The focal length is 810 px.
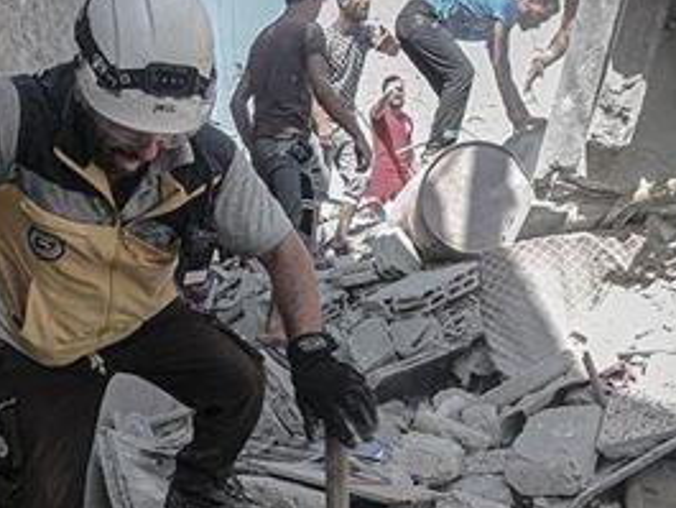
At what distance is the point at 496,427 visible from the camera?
488cm

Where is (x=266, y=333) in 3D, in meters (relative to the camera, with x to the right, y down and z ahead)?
(-0.52, 0.54, 5.54)

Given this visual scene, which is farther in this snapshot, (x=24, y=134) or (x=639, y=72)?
(x=639, y=72)

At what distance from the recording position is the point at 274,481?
12.5 feet

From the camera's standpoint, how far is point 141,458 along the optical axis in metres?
3.78

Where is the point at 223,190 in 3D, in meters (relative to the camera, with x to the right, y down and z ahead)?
(-0.39, -0.21, 2.64)

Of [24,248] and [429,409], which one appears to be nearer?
[24,248]

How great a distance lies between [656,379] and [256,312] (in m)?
2.75

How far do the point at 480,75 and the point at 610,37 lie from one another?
354 inches

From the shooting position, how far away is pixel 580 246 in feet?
19.2

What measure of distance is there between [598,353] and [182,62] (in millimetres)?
3742

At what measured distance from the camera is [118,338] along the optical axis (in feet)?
8.72

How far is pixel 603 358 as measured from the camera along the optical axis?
17.3ft

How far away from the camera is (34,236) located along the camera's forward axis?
2.39m

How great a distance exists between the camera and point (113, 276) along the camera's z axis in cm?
252

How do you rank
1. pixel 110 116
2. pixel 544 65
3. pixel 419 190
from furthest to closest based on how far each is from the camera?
pixel 544 65
pixel 419 190
pixel 110 116

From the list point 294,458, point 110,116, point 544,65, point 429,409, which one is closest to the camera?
point 110,116

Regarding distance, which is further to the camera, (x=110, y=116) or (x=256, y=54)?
(x=256, y=54)

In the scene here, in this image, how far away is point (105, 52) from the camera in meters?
2.37

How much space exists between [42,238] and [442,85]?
5.15 meters

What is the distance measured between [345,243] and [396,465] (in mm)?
4690

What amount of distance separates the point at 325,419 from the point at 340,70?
448 cm

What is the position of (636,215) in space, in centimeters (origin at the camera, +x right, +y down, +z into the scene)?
(185, -25, 563)
